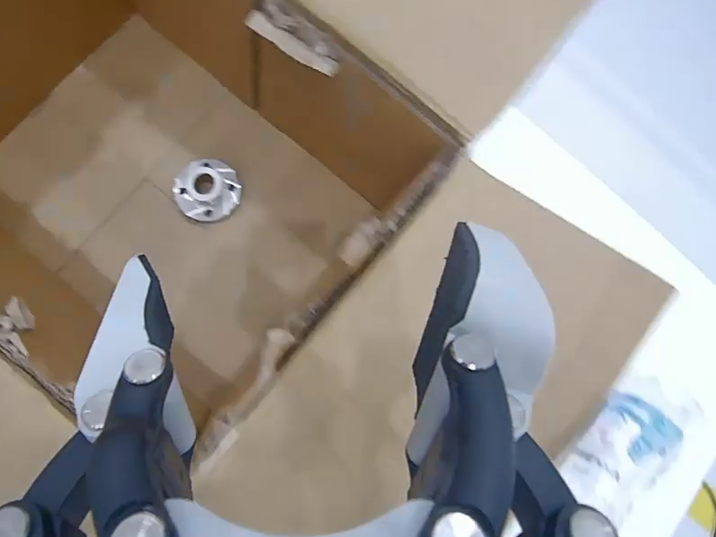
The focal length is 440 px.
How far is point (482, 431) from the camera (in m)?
0.068
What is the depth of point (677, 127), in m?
1.204
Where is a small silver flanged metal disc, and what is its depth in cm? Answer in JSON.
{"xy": [205, 191], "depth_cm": 37.3}
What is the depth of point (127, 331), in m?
0.096
